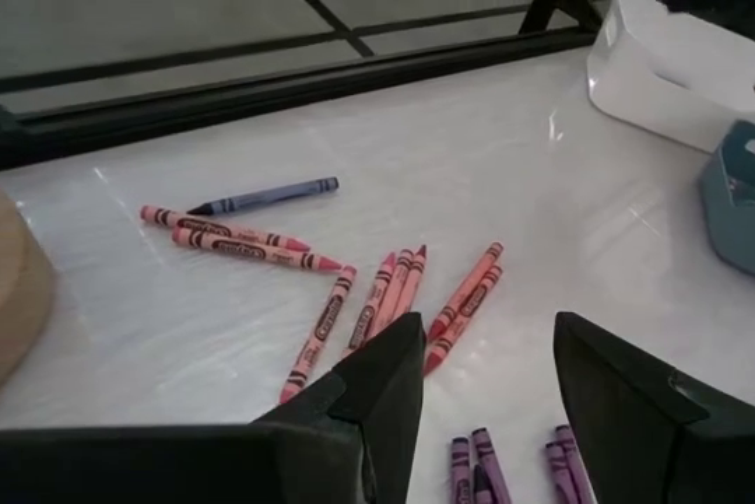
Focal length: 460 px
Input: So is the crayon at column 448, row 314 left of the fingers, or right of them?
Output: Left.
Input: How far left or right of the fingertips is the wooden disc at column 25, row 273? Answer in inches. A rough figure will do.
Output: 7in to the left.
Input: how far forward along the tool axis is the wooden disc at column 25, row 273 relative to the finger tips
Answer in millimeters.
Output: Approximately 75mm.
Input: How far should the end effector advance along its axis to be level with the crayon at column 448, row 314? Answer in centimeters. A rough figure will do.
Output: Approximately 14cm.
